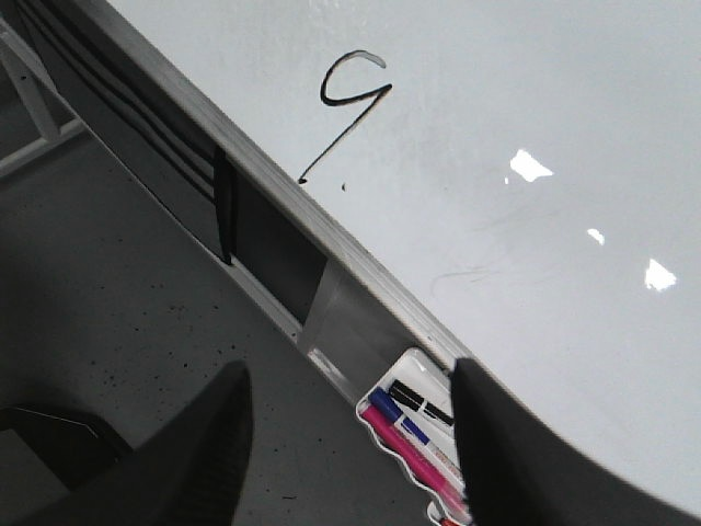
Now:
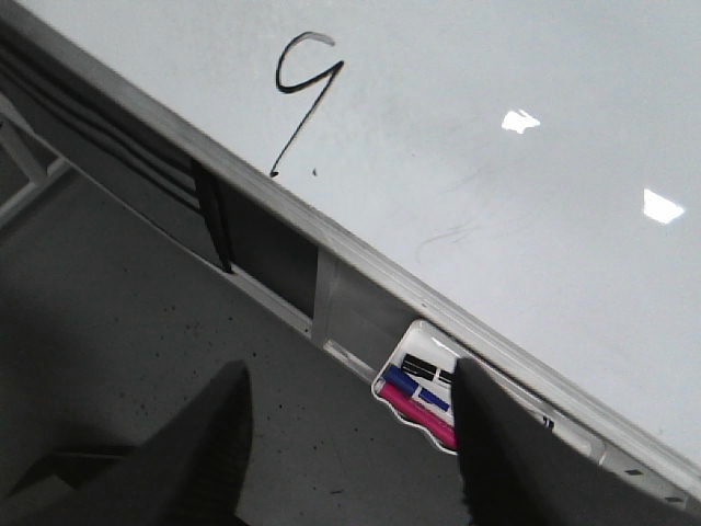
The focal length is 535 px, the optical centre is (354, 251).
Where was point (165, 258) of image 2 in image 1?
[162, 236]
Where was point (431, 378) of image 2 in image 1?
[416, 409]
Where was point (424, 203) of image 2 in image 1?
[447, 237]
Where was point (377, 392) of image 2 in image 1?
[360, 413]
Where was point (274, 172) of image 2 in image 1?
[302, 179]
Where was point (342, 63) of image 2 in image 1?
[390, 86]
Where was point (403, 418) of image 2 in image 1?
[382, 443]
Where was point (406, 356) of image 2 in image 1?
[395, 382]
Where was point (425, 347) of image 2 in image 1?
[416, 377]
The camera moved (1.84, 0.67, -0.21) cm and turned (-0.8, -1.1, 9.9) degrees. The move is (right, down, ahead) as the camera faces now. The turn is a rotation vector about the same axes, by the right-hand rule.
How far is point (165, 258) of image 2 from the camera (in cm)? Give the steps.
Match in image 1: (162, 236)
Lens distortion: small
With the camera's turn undone = (162, 236) rotated by (0.8, 1.1, -9.9) degrees = (173, 261)
Shift in x = 173 - 165 = 8 px, too small to triangulate
Estimated depth: about 125.4 cm
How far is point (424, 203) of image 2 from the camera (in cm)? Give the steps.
Match in image 1: (447, 237)
Lens distortion: small
With the camera's turn undone = (447, 237) rotated by (0.8, 1.1, -9.9) degrees = (453, 213)
Shift in x = 453 - 424 = 29 px
Pixels from centre = 453 - 354 = 99 px
Depth = (focal length * move right - pixels from centre * move ahead) / shift = (535 * 1.84 - 99 * (-0.21)) / 29 = (984.4 - (-20.79)) / 29 = 1005.19 / 29 = 34.7 cm
